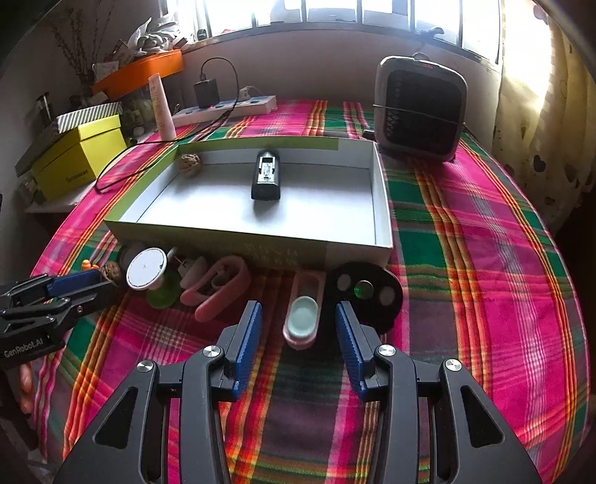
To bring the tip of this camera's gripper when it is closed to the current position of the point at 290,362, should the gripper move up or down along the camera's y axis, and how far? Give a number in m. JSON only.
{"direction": "down", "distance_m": 0.027}

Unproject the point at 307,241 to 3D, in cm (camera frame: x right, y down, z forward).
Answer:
(0.6, -0.5, 12.6)

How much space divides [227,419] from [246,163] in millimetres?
252

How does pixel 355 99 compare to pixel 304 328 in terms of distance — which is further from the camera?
pixel 355 99

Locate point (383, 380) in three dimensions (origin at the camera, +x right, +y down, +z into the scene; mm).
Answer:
(30, 45, 65)

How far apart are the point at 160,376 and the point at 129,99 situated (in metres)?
0.691

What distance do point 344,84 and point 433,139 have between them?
1.245ft

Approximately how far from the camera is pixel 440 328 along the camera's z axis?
0.121m

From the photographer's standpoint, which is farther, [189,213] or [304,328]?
[189,213]

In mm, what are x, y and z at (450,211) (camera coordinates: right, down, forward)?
(153, -38, 189)

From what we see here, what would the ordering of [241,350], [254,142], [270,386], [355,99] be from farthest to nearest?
[355,99], [254,142], [270,386], [241,350]

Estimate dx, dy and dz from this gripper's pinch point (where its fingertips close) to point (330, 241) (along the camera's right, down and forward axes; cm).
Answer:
(1.7, -4.1, -0.6)

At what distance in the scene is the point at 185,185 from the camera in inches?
9.35

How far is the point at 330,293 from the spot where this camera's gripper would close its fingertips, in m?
0.022

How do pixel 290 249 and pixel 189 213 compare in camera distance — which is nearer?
pixel 290 249

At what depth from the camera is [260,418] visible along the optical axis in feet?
0.318

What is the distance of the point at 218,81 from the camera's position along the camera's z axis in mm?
500

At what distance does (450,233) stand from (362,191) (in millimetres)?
92

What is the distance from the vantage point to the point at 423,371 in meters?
0.066

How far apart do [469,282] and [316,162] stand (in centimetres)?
19.2

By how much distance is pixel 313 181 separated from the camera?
0.221 m

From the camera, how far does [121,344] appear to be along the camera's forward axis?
12.2 cm

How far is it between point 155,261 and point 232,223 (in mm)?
77

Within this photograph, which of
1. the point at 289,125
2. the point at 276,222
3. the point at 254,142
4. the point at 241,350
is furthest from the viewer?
the point at 289,125

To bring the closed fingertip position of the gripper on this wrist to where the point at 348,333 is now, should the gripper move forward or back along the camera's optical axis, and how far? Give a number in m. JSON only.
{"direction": "back", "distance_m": 0.040}

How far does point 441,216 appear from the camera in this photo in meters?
0.184

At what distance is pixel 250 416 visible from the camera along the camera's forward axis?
0.319 feet
